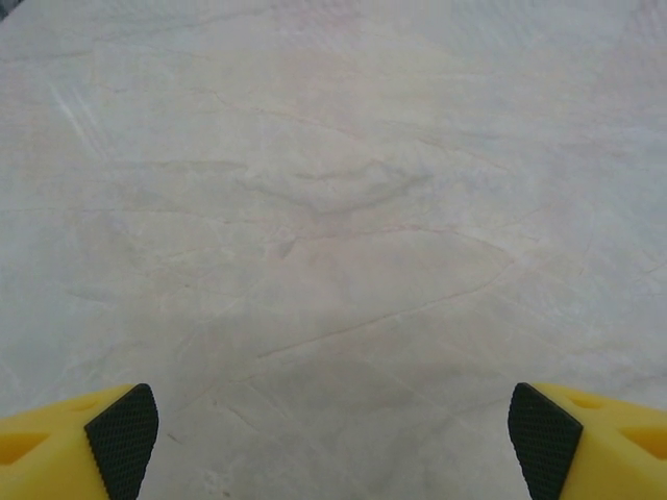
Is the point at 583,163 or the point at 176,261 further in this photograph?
the point at 583,163

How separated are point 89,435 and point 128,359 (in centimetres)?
9.9

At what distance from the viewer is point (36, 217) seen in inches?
8.12

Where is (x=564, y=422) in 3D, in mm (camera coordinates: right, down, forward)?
(43, 31, 73)

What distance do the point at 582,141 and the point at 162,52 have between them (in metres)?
0.283

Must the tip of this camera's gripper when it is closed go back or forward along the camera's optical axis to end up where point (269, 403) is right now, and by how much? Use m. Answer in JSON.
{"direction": "forward", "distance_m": 0.057}

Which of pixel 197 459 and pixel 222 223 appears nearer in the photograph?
pixel 197 459

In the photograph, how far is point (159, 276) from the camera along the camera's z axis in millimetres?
183

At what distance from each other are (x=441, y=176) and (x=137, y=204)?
15.8 cm

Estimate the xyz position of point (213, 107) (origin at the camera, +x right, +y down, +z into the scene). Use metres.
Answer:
(-0.071, -0.089, 0.254)

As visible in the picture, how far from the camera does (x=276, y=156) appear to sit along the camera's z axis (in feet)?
0.742

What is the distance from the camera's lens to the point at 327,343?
16.2 cm

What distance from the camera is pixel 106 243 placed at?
7.67 inches

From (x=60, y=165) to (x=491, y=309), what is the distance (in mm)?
237

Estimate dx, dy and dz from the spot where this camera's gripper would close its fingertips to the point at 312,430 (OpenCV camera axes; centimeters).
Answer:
(-0.6, 2.8, 5.1)

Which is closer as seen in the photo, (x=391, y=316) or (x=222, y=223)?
(x=391, y=316)

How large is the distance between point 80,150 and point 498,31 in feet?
0.965

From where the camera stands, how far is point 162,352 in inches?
6.38

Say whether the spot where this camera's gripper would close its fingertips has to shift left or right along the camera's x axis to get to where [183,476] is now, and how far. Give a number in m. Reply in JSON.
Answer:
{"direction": "left", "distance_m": 0.049}

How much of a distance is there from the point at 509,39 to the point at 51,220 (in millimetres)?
314

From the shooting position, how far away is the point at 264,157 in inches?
8.89

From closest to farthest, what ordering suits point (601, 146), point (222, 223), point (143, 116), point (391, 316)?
point (391, 316), point (222, 223), point (601, 146), point (143, 116)

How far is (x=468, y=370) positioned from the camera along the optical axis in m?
0.154

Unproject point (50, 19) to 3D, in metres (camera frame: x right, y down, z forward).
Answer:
(-0.226, -0.190, 0.331)

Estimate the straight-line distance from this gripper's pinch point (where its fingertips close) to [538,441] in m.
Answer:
0.043

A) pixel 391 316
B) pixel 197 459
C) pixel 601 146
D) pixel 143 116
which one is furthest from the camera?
pixel 143 116

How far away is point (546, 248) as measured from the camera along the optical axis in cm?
18.5
